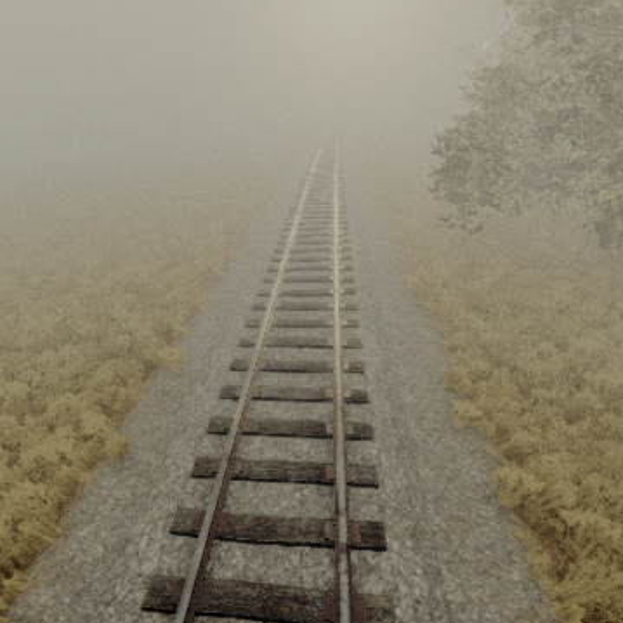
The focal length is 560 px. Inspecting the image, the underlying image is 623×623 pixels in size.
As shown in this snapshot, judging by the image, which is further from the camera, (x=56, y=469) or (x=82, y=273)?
(x=82, y=273)

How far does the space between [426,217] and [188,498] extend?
18902mm

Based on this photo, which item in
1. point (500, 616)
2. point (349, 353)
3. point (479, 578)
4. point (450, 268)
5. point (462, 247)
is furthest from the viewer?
point (462, 247)

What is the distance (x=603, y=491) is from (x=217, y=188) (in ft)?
95.4

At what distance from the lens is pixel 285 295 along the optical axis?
14.4 metres

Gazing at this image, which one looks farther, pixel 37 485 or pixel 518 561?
pixel 37 485

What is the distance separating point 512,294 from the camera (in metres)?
14.7

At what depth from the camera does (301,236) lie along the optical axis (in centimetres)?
2047

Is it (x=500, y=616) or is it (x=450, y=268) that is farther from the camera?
(x=450, y=268)

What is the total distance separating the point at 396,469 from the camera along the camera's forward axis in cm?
774

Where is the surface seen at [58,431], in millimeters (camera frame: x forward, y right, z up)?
(8649, -4231, -1996)

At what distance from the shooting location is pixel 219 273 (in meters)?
16.8

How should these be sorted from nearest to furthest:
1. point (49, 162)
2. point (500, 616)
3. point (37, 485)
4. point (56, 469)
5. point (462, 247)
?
1. point (500, 616)
2. point (37, 485)
3. point (56, 469)
4. point (462, 247)
5. point (49, 162)

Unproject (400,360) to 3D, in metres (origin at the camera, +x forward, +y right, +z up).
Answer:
(11.23, 1.64, -0.96)

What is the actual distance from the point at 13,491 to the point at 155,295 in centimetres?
884

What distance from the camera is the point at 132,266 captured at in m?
17.8

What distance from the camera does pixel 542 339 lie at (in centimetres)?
1350

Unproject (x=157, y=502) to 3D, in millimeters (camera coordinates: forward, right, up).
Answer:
(6951, -2031, -2497)

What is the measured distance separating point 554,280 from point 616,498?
370 inches

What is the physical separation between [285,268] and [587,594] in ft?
38.5

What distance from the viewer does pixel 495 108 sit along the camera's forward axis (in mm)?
16444
